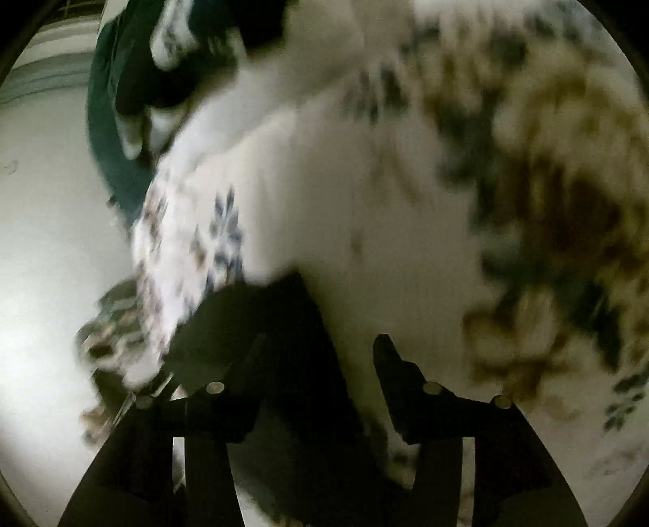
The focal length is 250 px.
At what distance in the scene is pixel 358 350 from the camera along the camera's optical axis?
0.146 meters

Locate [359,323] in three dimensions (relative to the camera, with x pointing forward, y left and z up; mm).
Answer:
(143, -21, -28)

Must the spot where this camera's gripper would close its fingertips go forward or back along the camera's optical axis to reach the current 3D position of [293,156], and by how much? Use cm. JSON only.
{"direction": "forward", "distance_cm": 3.1}

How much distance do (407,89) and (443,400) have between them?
0.465 feet

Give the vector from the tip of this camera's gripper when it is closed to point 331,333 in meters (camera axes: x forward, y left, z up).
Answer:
(0.030, -0.004, -0.002)

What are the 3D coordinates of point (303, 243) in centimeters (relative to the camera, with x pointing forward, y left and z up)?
(16.6, 1.3, 2.1)

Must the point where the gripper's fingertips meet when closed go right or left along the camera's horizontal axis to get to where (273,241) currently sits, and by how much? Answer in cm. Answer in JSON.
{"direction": "left", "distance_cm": 3.9}

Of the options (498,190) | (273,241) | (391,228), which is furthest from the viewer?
(273,241)

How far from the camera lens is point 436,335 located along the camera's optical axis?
0.111m

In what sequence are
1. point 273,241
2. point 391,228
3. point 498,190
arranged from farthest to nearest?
1. point 273,241
2. point 391,228
3. point 498,190

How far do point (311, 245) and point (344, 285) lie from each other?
0.114 feet

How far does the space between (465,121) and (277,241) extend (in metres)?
0.148

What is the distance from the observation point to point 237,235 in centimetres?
22.1

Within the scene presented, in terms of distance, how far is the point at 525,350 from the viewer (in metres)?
0.080

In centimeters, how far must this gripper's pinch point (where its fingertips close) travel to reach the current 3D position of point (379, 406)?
6.0

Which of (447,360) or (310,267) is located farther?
(310,267)

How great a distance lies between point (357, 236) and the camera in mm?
136

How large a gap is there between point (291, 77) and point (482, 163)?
0.503 ft

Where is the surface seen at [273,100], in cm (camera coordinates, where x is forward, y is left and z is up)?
(16.4, 4.0, 14.2)

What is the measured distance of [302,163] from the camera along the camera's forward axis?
0.510 ft

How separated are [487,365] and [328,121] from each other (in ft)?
0.534

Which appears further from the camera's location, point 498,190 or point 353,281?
point 353,281

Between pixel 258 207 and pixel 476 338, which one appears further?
pixel 258 207

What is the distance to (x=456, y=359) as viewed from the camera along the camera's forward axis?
0.105m

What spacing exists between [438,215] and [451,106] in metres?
0.055

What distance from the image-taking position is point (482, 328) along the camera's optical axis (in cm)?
9.5

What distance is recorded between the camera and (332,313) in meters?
0.156
